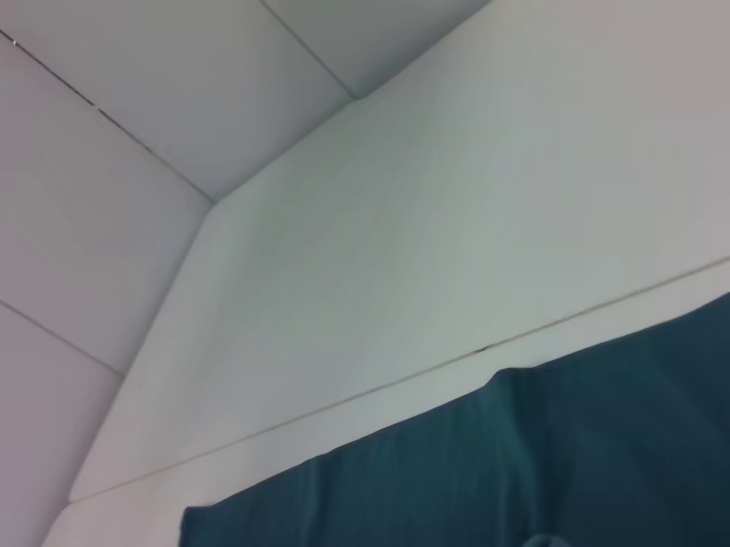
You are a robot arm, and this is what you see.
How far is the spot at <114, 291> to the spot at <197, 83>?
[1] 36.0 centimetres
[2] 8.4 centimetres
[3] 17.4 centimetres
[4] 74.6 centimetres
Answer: 1
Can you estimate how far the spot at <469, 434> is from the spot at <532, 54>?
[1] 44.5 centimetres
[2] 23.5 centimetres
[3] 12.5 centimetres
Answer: 1
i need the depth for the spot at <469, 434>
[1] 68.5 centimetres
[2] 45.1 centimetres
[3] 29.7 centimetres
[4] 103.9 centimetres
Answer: 2
